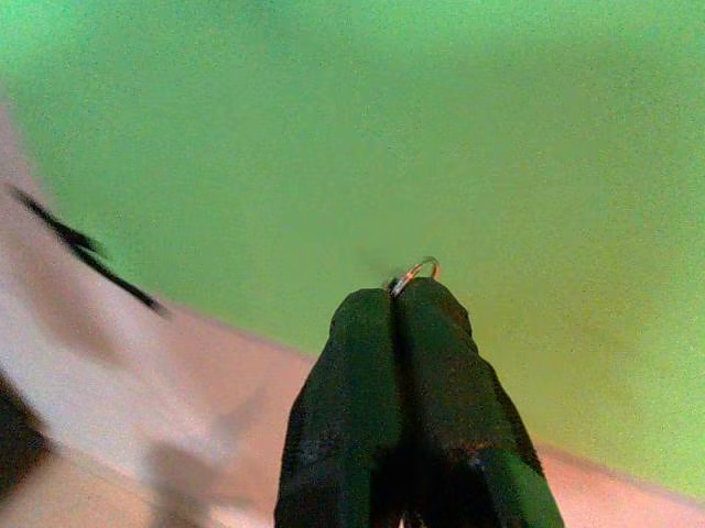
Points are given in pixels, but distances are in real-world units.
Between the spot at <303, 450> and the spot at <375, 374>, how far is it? Approximately 1.4 centimeters.
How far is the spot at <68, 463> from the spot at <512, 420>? Roughly 107.3 centimeters.
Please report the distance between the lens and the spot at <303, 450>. 6.0 centimeters.
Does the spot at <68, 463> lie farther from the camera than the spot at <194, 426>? yes
